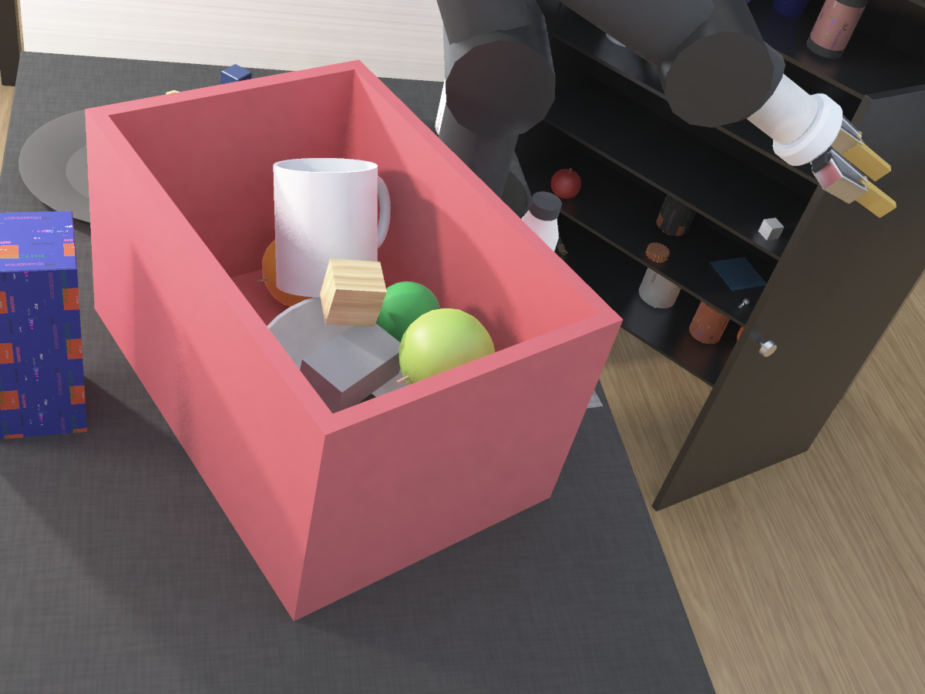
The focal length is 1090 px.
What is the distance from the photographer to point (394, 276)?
105.4 centimetres

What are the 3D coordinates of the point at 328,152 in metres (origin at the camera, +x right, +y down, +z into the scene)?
(-0.129, -0.188, 1.053)

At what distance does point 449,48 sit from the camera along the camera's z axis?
42.92 inches

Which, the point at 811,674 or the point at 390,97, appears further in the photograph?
the point at 811,674

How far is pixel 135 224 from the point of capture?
862mm

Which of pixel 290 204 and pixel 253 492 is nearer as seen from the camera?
pixel 253 492

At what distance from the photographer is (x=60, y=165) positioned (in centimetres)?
115.7

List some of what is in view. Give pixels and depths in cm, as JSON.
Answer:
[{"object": "mug", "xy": [325, 218], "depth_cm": 91.0}]

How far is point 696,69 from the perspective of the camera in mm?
1094

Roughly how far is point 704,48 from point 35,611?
30.99 inches

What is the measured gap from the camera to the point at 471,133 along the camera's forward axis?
1.131 m

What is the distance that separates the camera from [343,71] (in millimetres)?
995

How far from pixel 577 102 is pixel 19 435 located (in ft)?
5.158

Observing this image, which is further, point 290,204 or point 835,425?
point 835,425

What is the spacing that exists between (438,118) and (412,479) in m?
0.655

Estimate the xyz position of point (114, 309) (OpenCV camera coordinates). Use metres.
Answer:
(-0.311, -0.033, 0.977)

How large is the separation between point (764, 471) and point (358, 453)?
1518 mm

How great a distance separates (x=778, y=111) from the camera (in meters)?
1.157
